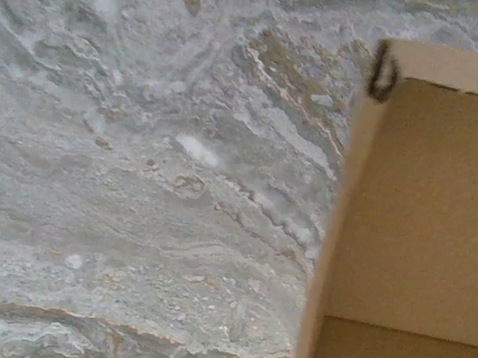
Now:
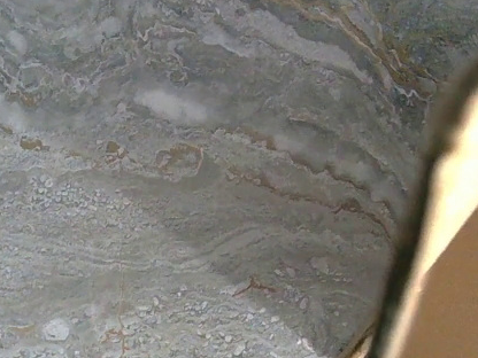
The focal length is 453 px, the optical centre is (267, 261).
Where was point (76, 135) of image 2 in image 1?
[131, 147]
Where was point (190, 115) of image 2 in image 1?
[207, 160]
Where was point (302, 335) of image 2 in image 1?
[225, 324]
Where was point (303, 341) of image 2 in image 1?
[224, 328]
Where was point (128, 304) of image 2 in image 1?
[123, 262]
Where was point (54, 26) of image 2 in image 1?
[143, 75]
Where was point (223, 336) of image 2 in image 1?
[174, 305]
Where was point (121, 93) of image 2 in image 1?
[169, 131]
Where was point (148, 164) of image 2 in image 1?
[169, 181]
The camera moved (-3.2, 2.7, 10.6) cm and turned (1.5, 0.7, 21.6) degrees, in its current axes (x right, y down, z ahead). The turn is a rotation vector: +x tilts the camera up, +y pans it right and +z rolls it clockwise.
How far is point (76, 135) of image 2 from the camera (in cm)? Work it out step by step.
Same point in image 1: (131, 147)
Lens distortion: small
Corrected for the turn = (131, 147) rotated by (-1.5, -0.7, -21.6) degrees = (95, 218)
Shift in y = 218 - 135 = 83 px
Pixels from centre = 218 - 261 = -43 px
Depth = (focal length · move down - pixels from centre · move ahead) / shift = (453 · 2.7 - (-43) · 10.6) / 83 = (1223.1 - (-455.8)) / 83 = 1678.9 / 83 = 20.2 cm
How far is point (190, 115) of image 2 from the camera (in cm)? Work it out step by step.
Same point in image 1: (207, 160)
Lens distortion: small
Corrected for the turn = (207, 160) rotated by (-1.5, -0.7, -21.6) degrees = (171, 202)
Shift in y = 202 - 115 = 87 px
Pixels from centre = 202 - 261 = -59 px
Depth = (focal length · move down - pixels from centre · move ahead) / shift = (453 · 2.7 - (-59) · 10.6) / 87 = (1223.1 - (-625.4)) / 87 = 1848.5 / 87 = 21.2 cm
